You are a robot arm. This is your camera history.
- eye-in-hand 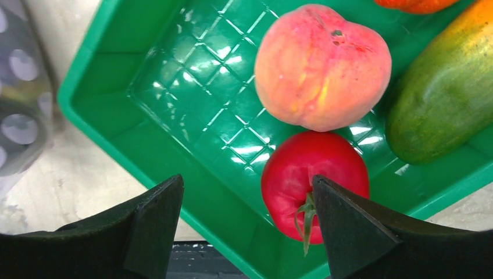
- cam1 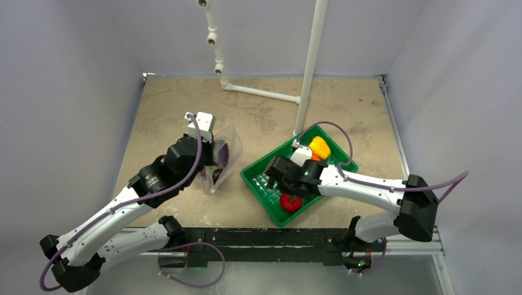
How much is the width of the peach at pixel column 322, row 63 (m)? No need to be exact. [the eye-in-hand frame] 0.07 metres.
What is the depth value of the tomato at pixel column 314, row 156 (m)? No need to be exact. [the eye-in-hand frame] 0.16 metres.
